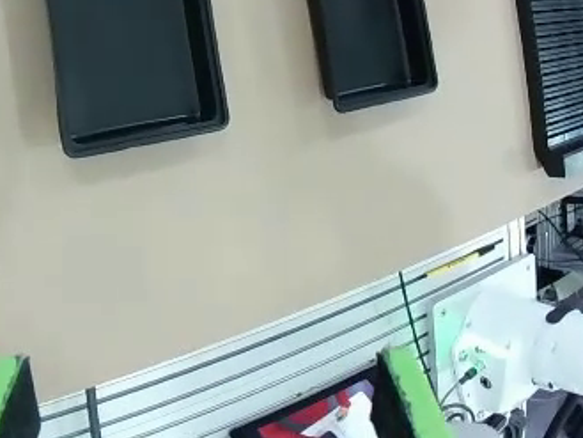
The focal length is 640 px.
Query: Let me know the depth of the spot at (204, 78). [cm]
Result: 50.9 cm
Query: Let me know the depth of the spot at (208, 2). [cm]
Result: 48.9 cm
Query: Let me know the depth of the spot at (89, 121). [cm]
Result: 47.3 cm
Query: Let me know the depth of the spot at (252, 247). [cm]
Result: 57.3 cm
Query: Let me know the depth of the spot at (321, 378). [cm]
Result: 81.6 cm
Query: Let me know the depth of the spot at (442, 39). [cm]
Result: 67.8 cm
